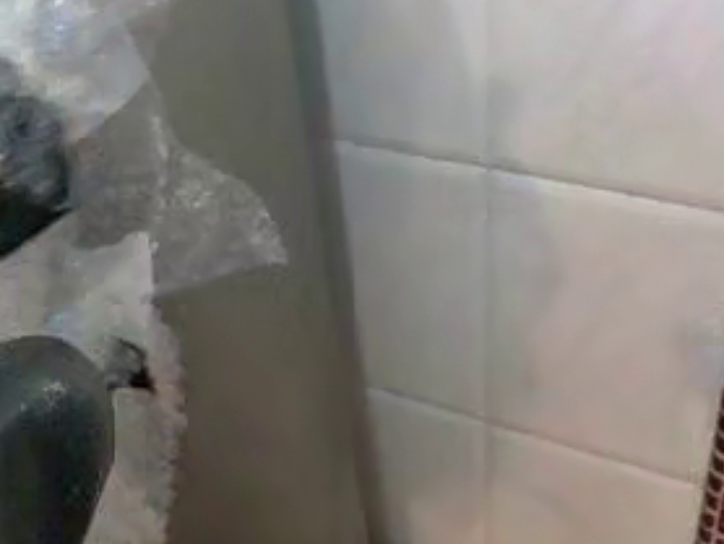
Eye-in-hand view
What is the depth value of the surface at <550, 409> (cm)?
About 81.7cm
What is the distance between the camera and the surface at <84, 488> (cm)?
About 9.6cm
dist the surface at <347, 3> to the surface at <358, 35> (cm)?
About 2.1cm
